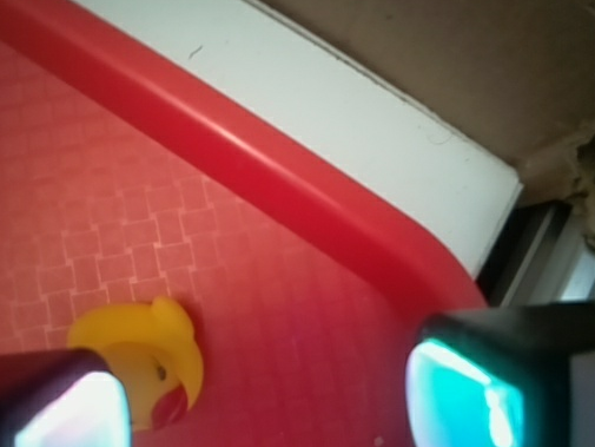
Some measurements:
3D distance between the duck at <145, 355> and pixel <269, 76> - 0.10 m
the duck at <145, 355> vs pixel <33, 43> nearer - the duck at <145, 355>
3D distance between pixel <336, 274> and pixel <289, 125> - 0.05 m
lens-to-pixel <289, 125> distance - 0.13 m
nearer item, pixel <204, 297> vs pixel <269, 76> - pixel <204, 297>
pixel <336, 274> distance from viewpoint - 0.12 m
